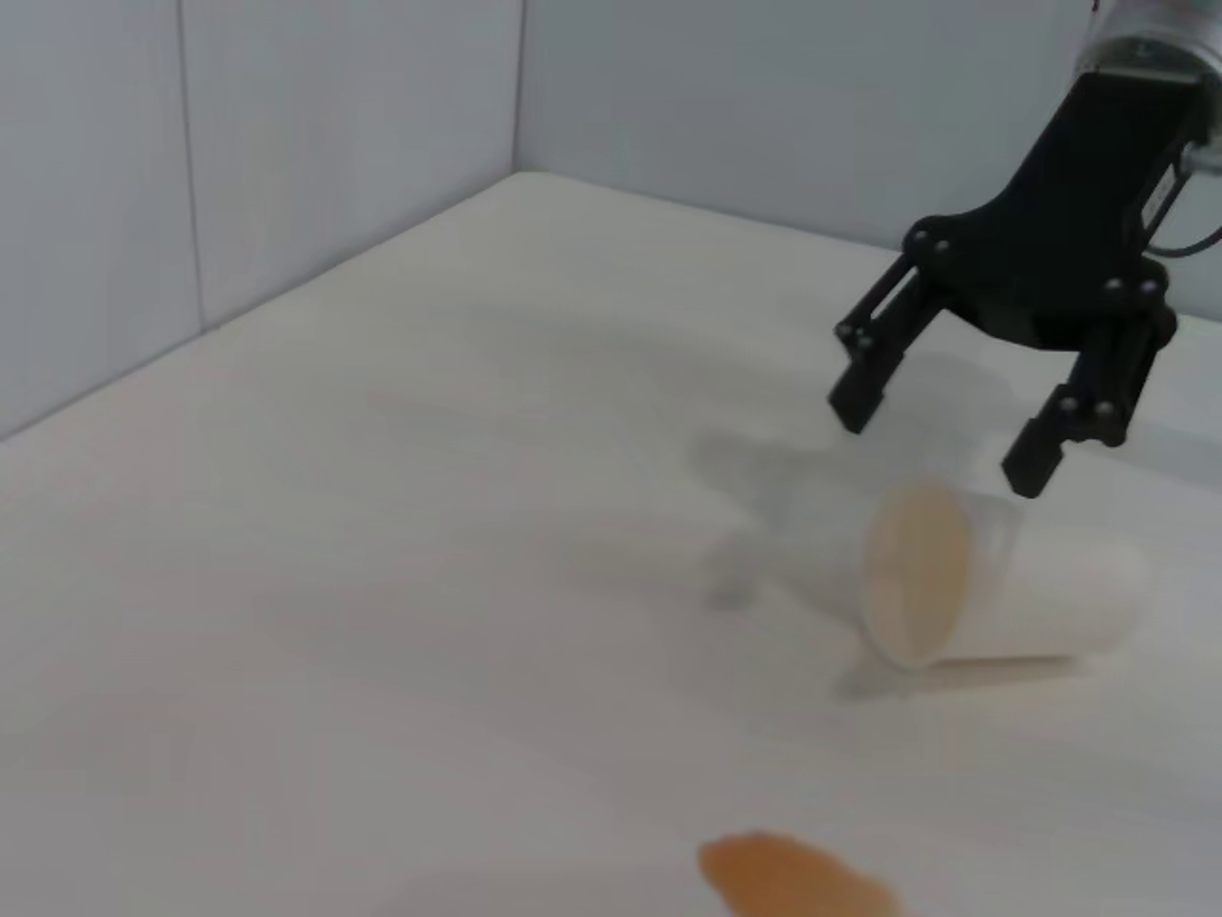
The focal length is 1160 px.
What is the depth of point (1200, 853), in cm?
38.2
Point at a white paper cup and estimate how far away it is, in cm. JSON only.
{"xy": [969, 581], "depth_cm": 41.4}
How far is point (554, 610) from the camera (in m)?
0.45
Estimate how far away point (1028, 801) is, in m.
0.39
